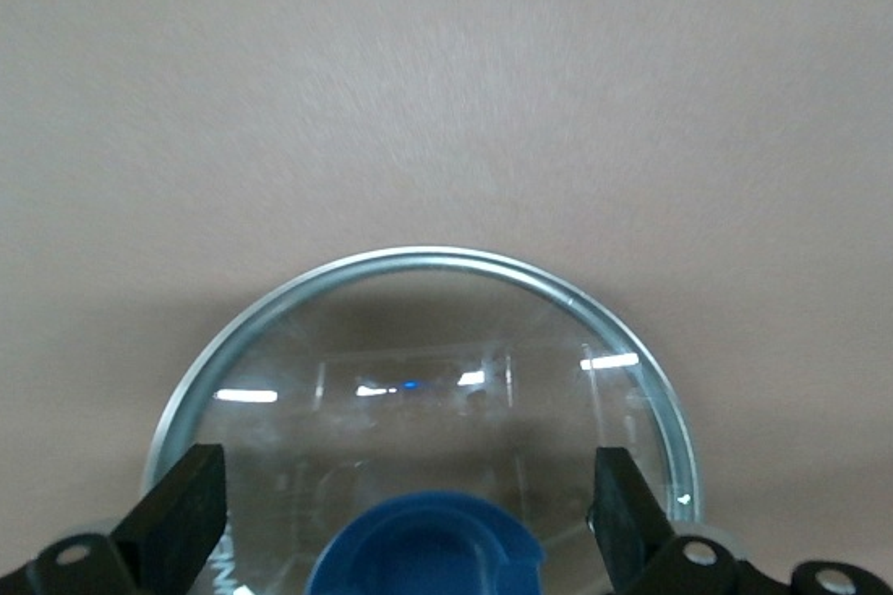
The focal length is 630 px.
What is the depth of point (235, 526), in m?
0.191
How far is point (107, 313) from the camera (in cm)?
19.1
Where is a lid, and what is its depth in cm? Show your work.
Location: (420, 368)
Edge pixels: (159, 425), (684, 425)
Apparent size = 684 - 159 = 525 px
Physical size: about 16.1 cm
Distance from the camera = focal length * physical size / apparent size = 630 * 16.1 / 525 = 19.3 cm
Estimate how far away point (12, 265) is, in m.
0.189
